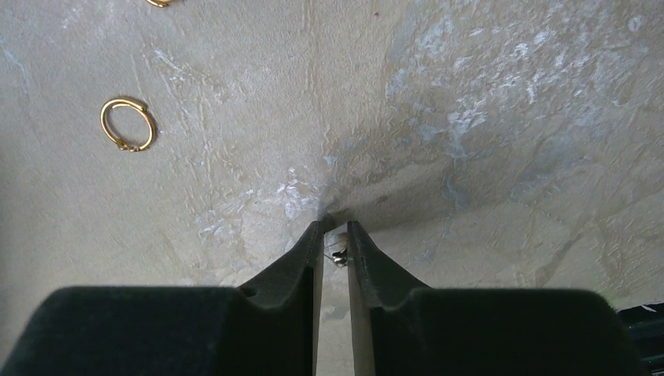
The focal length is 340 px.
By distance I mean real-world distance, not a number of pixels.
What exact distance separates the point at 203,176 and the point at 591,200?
159mm

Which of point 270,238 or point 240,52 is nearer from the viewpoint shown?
point 240,52

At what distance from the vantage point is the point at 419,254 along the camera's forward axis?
156 mm

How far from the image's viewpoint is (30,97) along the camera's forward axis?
136 mm

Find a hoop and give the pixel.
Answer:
[128,124]

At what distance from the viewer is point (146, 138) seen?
14.0 cm

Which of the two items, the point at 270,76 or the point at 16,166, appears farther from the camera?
the point at 16,166

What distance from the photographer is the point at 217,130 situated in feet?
0.443

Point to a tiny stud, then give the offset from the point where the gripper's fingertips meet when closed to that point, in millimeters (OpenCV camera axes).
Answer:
[339,255], offset (2, 14, 10)

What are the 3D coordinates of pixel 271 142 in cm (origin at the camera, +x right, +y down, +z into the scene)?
(-2.7, -2.0, 13.5)

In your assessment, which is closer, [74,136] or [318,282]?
[318,282]

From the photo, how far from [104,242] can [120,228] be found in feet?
0.052

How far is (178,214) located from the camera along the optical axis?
0.518 ft

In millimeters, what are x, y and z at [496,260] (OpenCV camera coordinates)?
(72, 30, 153)

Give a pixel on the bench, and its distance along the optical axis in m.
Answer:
(470,117), 0.122 m

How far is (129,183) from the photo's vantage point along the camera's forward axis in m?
0.152

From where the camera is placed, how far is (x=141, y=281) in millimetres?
184

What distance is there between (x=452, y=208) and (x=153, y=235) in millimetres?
142

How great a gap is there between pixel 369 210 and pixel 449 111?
0.169 ft

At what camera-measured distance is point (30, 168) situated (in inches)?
6.03
